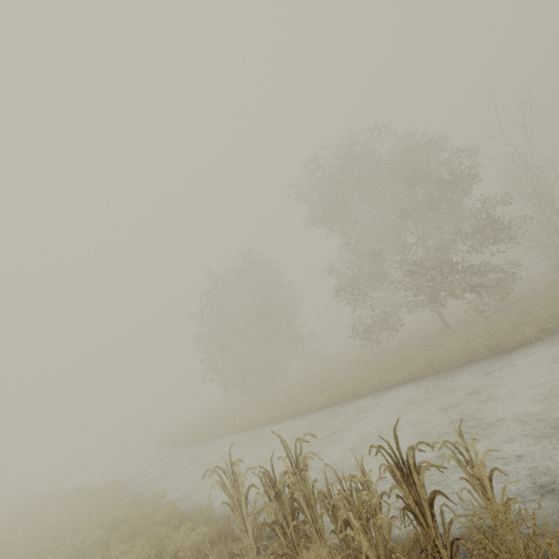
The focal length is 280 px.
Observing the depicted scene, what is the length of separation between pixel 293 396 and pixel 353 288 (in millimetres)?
9060

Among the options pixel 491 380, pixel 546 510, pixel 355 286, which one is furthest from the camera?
pixel 355 286

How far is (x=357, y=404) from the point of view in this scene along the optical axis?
13195 millimetres

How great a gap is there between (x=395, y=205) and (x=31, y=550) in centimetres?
2502

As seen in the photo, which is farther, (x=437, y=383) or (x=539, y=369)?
(x=437, y=383)

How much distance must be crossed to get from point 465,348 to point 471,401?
482 cm

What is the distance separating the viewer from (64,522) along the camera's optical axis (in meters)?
12.5

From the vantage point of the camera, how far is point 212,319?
2819 centimetres

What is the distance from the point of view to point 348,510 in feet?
13.2

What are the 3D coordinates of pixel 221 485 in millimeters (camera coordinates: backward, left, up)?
(-5824, 1210, -4286)

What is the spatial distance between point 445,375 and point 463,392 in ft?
8.62

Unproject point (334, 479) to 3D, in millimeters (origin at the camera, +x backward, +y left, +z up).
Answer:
(-7340, -1434, -5264)

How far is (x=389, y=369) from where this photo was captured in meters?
15.3

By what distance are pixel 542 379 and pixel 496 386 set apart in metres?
1.20

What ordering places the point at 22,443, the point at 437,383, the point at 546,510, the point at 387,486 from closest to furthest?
1. the point at 546,510
2. the point at 387,486
3. the point at 437,383
4. the point at 22,443

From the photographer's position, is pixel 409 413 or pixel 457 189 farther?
pixel 457 189

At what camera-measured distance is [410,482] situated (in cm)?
364

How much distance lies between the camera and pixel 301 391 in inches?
840

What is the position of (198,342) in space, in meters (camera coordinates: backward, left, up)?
(-28.27, 8.17, -6.40)

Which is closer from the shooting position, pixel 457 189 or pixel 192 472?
pixel 192 472

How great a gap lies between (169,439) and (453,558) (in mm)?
29239

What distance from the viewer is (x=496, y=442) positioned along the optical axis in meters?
6.09
